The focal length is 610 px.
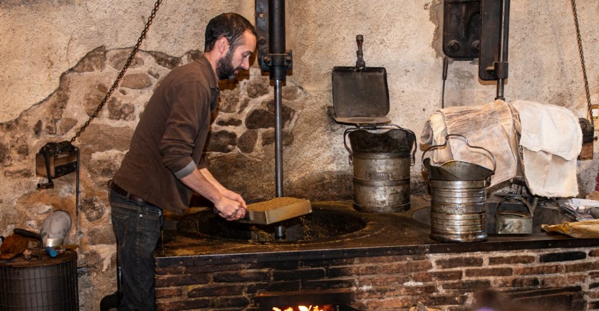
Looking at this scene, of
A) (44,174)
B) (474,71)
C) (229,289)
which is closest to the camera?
(229,289)

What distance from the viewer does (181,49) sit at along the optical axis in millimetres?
4258

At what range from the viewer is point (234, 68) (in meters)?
3.25

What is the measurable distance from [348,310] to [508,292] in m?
0.94

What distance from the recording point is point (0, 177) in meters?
4.04

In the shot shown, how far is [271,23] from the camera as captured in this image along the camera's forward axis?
13.5 ft

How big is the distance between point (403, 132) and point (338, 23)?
994 millimetres

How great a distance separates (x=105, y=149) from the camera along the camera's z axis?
418 centimetres

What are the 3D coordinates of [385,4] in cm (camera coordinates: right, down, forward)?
(63, -111, 454)

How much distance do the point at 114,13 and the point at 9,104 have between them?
909 mm

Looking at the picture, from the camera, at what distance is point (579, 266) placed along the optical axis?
357 cm

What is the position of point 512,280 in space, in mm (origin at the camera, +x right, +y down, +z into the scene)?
(1207, 712, 3484)

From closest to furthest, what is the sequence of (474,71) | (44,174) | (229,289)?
1. (229,289)
2. (44,174)
3. (474,71)

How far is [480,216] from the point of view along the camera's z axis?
3.43m

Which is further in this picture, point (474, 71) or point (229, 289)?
point (474, 71)

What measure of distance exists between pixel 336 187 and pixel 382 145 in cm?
68

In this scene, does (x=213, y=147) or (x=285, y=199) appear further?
(x=213, y=147)

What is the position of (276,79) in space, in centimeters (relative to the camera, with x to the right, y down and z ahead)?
(-15, -51, 416)

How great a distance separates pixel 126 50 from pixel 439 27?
227 centimetres

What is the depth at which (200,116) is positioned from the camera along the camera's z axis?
9.74 feet

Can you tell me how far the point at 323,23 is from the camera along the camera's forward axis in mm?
4496

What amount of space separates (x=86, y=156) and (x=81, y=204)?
0.33 m

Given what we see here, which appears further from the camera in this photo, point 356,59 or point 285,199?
point 356,59
